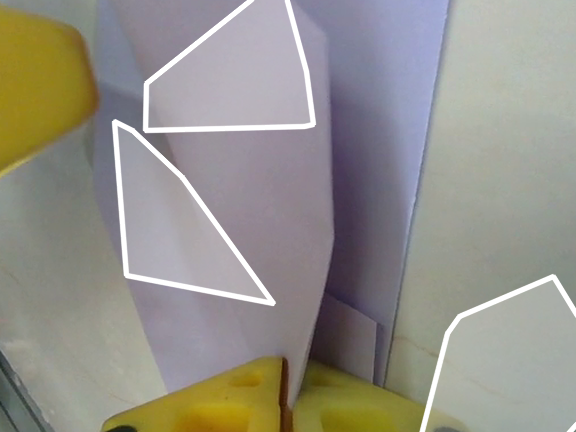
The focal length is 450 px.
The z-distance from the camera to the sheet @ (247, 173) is 8.9 centimetres.
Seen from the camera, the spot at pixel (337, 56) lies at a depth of 7.7 centimetres.
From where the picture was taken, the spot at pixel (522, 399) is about 6.7 centimetres away.
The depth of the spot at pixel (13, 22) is 6.4 centimetres.
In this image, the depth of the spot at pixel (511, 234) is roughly 6.4 centimetres.
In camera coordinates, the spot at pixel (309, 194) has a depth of 8.0 centimetres.
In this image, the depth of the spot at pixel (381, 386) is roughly 8.2 centimetres.
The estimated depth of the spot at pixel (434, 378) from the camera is 7.5 centimetres.
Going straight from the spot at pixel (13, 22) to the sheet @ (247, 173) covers 4.5 centimetres.
